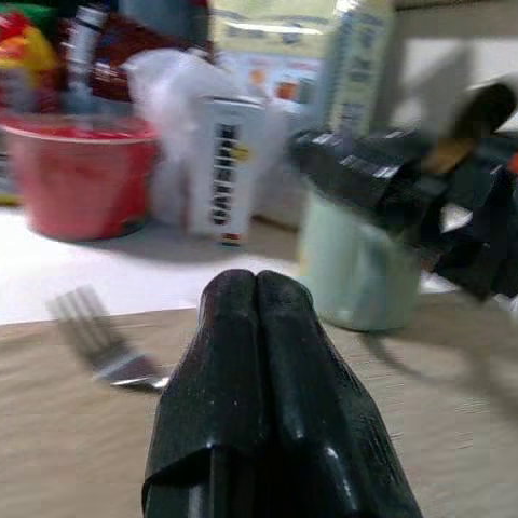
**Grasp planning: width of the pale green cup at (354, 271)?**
approximately 76mm

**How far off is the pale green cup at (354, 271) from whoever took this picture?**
approximately 238mm

